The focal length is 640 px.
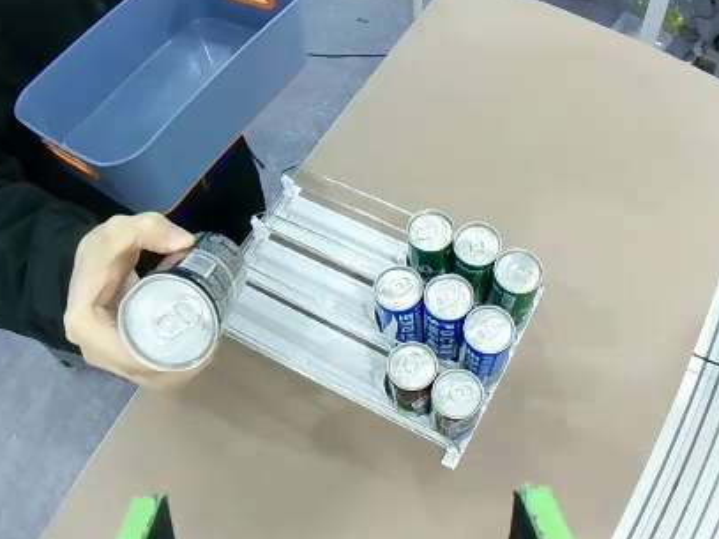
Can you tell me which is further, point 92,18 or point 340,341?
point 340,341

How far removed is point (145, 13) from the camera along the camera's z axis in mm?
645

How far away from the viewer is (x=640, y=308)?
0.762 metres

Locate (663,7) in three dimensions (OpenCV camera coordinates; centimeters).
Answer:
(95.3, -83.1, 172.7)

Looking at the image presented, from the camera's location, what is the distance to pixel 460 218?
840mm

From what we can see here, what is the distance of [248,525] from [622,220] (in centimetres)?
62.5

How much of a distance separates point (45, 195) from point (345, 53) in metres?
1.865

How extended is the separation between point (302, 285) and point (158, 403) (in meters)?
0.241

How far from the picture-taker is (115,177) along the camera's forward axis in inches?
20.60

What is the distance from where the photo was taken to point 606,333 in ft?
2.472

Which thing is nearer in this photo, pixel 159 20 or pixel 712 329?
pixel 159 20

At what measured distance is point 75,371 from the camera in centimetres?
176.1

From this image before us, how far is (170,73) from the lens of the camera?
679mm

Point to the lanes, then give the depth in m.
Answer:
(308, 255), 0.839 m

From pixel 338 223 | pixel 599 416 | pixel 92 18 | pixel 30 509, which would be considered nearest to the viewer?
pixel 92 18

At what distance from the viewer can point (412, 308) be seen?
2.119ft

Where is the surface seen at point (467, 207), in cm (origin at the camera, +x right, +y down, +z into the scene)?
(14.5, -8.4, 84.6)

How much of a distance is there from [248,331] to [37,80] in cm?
39.9
